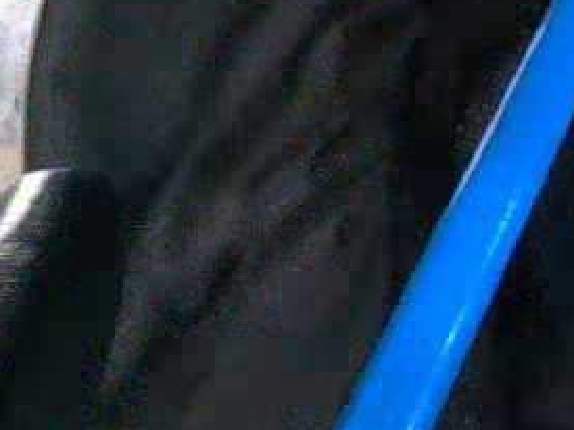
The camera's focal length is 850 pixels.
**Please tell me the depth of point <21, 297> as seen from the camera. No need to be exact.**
It's about 7 centimetres away.

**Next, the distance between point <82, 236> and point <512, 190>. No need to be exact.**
Somewhere around 5 centimetres.

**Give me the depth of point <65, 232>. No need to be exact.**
The depth is 8 centimetres.

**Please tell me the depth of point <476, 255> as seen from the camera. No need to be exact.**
9 centimetres.

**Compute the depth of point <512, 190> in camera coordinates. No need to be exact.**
Approximately 10 centimetres.

